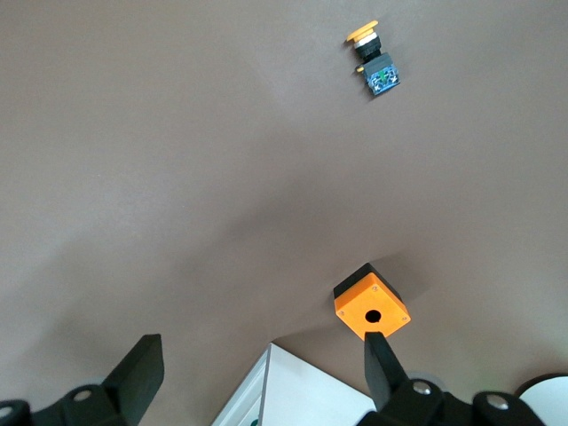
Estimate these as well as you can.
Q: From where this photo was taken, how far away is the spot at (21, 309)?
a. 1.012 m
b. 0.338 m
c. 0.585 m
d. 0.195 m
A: c. 0.585 m
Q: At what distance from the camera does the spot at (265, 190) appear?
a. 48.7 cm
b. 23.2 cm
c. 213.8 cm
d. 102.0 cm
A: a. 48.7 cm
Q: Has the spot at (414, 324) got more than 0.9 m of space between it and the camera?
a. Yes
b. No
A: b. No
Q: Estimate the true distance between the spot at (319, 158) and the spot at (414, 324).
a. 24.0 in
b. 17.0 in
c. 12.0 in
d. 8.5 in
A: c. 12.0 in
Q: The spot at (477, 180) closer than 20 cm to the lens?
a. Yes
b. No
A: b. No
